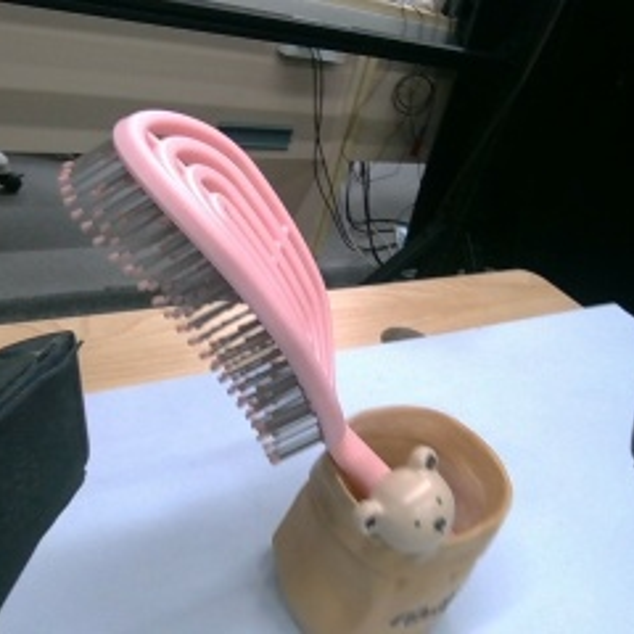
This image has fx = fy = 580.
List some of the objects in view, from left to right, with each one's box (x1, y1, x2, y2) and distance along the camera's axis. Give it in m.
- black cable: [309, 48, 359, 251], 1.662 m
- black cable: [391, 69, 436, 156], 1.601 m

